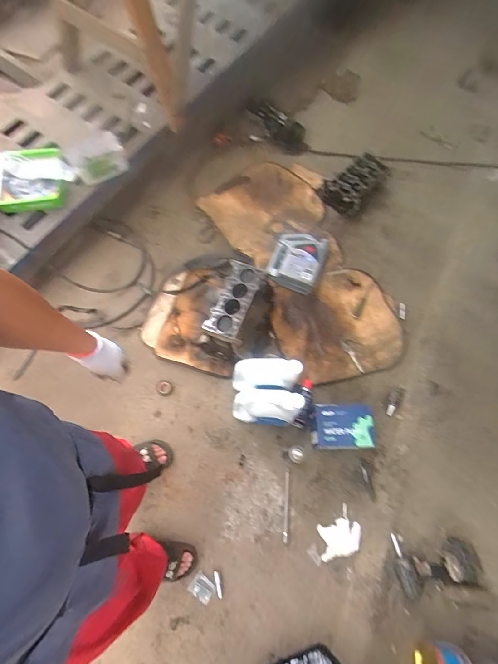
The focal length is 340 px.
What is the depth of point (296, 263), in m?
1.534
